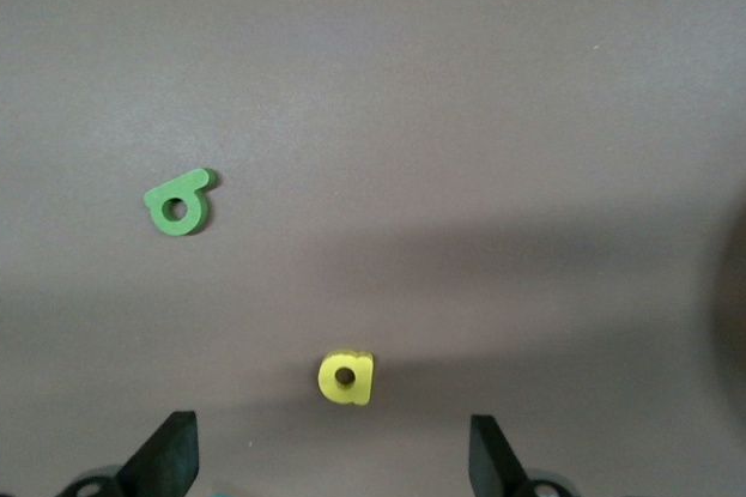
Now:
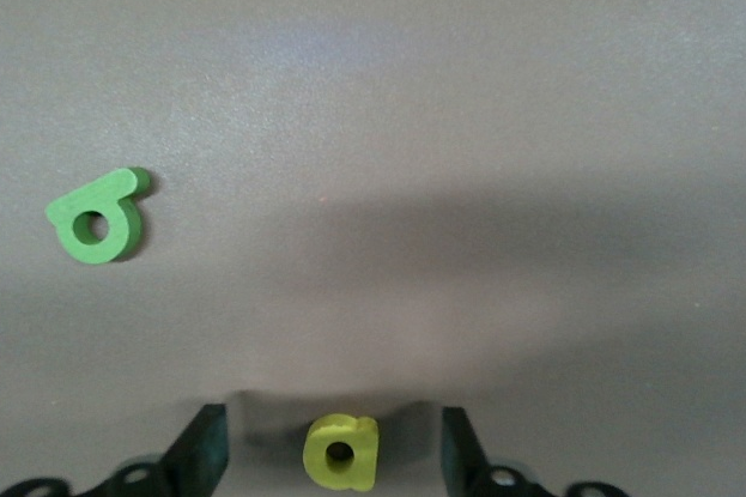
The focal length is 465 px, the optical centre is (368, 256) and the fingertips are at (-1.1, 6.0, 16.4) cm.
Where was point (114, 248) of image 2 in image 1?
[189, 224]
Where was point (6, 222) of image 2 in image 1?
[113, 205]
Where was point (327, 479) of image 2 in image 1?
[335, 395]
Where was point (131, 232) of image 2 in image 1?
[201, 214]
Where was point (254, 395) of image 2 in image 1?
[284, 333]
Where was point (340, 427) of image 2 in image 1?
[346, 356]
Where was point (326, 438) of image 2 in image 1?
[335, 364]
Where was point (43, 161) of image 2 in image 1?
[140, 162]
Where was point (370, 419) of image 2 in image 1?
[367, 352]
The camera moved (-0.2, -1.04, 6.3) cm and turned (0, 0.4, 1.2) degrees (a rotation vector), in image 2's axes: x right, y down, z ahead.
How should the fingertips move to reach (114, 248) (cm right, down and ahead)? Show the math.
Match in image 1: (189, 224)
Lens distortion: small
With the camera's turn undone = (189, 224) rotated by (0, -0.4, -1.2) degrees = (185, 228)
Shift in x = 185 - 114 = 71 px
Pixels from centre = 185 - 368 = -183 px
Depth = (focal length * move right - pixels from centre * move ahead) / shift = (465 * (-0.2) - (-183) * 6.3) / 71 = (-93 - (-1152.9)) / 71 = 1059.9 / 71 = 14.9 cm
Right of the camera = (x - centre x) * depth / focal length = (114 - 368) * 14.9 / 465 = -8.1 cm
Down from the camera = (y - centre y) * depth / focal length = (248 - 256) * 14.9 / 465 = -0.3 cm
Offset = (right, down, depth) - fingertips = (-8.1, -0.3, 14.9) - (-1.1, 6.0, 16.4) = (-7.0, -6.3, -1.5) cm
Would the fingertips close on that exact spot? no
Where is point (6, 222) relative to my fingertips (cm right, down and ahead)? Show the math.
Match in image 1: (113, 205)
Lens distortion: small
With the camera's turn undone = (113, 205) rotated by (0, -0.4, -1.2) degrees = (108, 210)
Shift in x = 108 - 6 = 102 px
Pixels from centre = 108 - 368 = -260 px
Depth = (focal length * move right - pixels from centre * move ahead) / shift = (465 * (-0.2) - (-260) * 6.3) / 102 = (-93 - (-1638)) / 102 = 1545 / 102 = 15.1 cm
Right of the camera: about -11.9 cm
Down from the camera: about -1.2 cm
Offset = (right, down, depth) - fingertips = (-11.9, -1.2, 15.1) - (-1.1, 6.0, 16.4) = (-10.8, -7.2, -1.3) cm
Would the fingertips close on that exact spot? no
